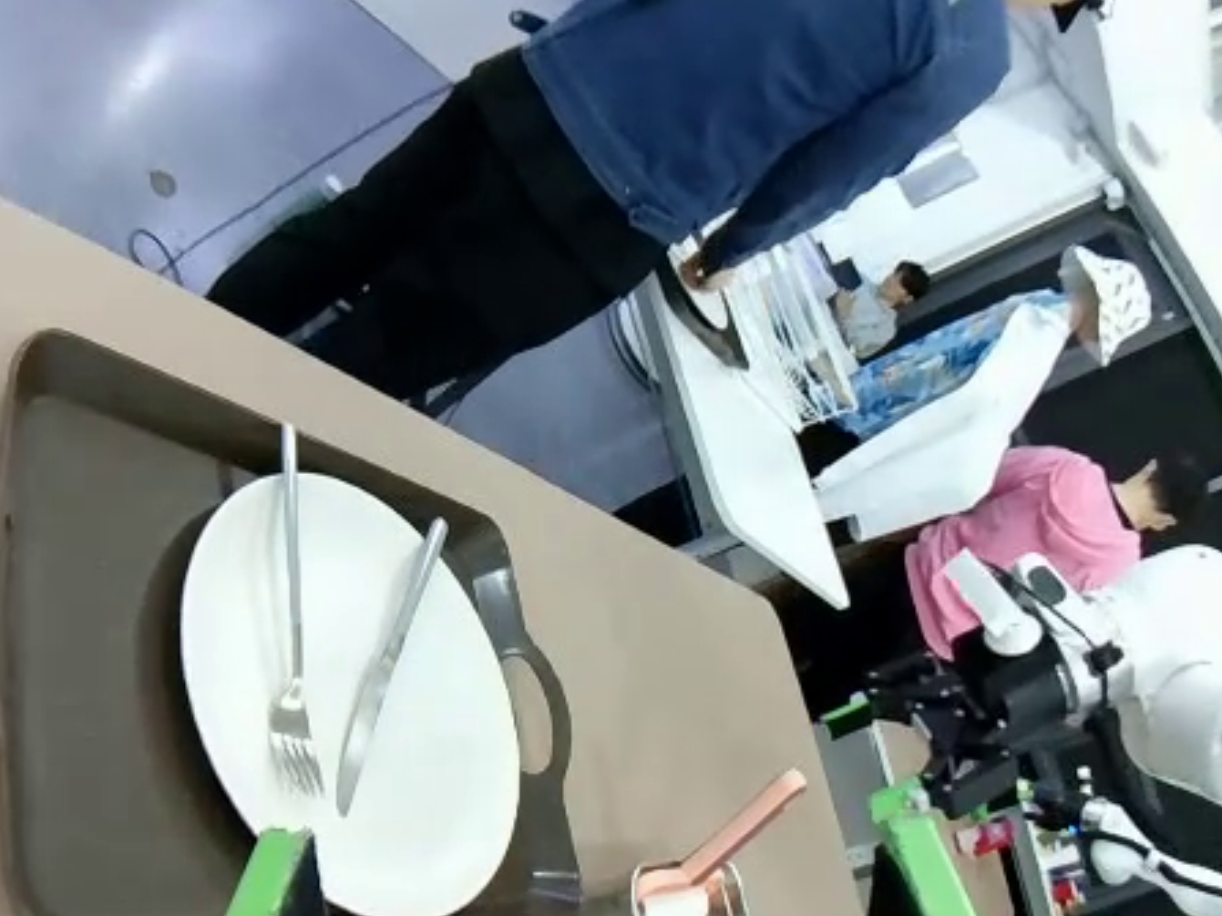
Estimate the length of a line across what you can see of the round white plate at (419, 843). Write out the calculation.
Actual size: about 25.1 cm
Opposite edges: (244, 488), (454, 909)
Apparent size = sqrt((454 - 244)^2 + (909 - 488)^2) = 470 px
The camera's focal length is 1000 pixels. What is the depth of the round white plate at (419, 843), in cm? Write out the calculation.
Distance from the camera = focal length * actual size / apparent size = 1000 * 25.1 / 470 = 53.4 cm
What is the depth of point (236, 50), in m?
2.177
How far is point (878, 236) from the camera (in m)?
4.424
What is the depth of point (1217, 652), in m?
0.633
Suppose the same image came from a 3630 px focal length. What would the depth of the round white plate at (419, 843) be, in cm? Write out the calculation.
Distance from the camera = focal length * actual size / apparent size = 3630 * 25.1 / 470 = 193.9 cm
